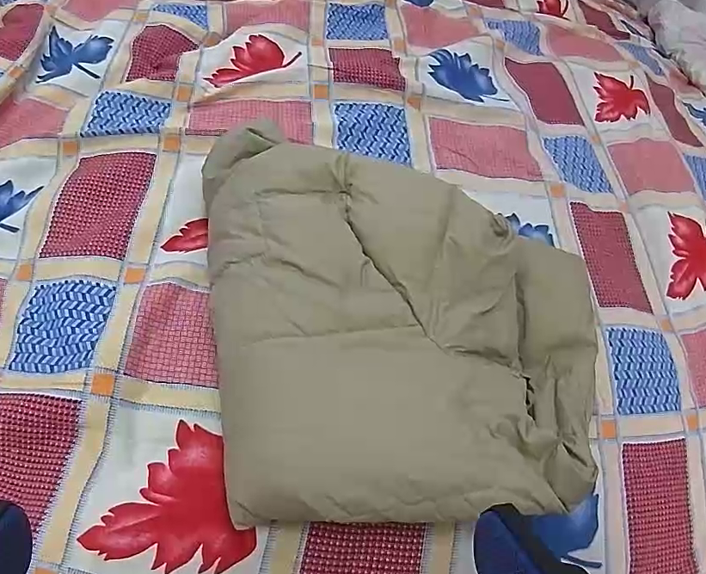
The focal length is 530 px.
What's the distance from my viewpoint to the surface at <322, 221>? Round it.
Answer:
From the viewpoint of this photo, the surface at <322, 221> is 40 cm away.
What's the distance from my viewpoint to the surface at <407, 122>? Round it.
Answer:
From the viewpoint of this photo, the surface at <407, 122> is 67 cm away.
What's the distance from my viewpoint to the surface at <211, 36>? Round it.
Answer:
From the viewpoint of this photo, the surface at <211, 36> is 69 cm away.
